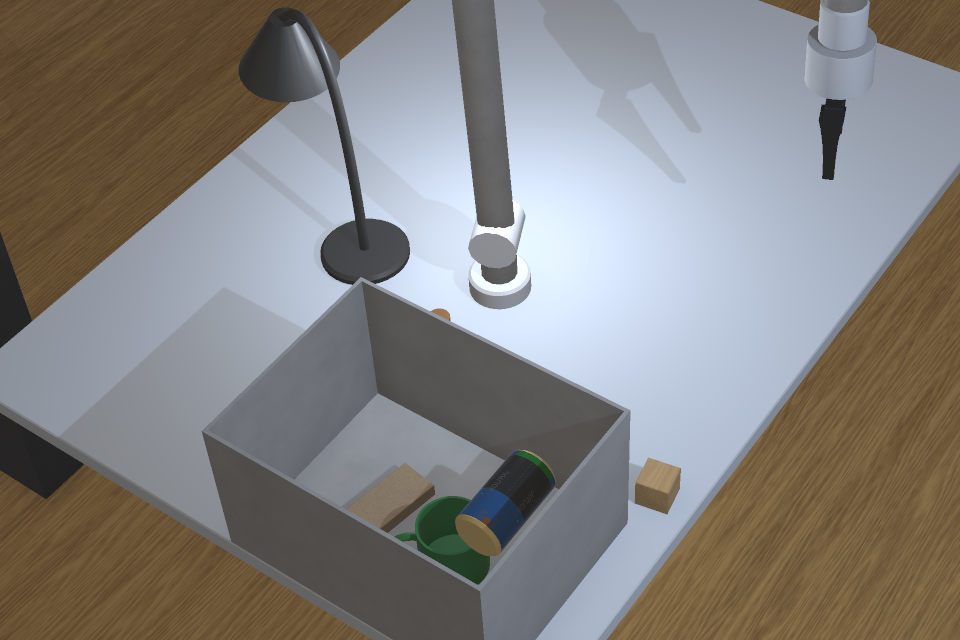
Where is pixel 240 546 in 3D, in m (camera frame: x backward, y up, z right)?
(-2.105, -0.285, -0.301)

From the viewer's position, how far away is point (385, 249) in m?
2.435

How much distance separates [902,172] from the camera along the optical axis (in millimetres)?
2519

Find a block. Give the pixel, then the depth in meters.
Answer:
(657, 485), 2.086 meters

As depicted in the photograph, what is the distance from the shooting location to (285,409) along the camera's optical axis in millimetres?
2082

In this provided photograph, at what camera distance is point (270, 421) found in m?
2.063

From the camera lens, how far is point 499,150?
2.178 metres

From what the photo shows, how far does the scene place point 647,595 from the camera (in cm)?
298.5

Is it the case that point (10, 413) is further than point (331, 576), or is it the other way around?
point (10, 413)

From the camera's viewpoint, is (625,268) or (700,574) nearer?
(625,268)

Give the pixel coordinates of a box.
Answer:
(394, 498)

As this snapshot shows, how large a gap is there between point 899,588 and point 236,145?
1822mm

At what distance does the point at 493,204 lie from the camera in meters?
2.240

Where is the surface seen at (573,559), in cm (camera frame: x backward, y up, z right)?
(-198.9, -28.4, 11.1)

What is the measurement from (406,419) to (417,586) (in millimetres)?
401

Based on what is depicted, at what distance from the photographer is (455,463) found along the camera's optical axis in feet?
7.145

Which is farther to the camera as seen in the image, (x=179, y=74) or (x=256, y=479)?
(x=179, y=74)

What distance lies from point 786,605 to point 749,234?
82.4 cm

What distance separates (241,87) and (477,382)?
2.112 metres
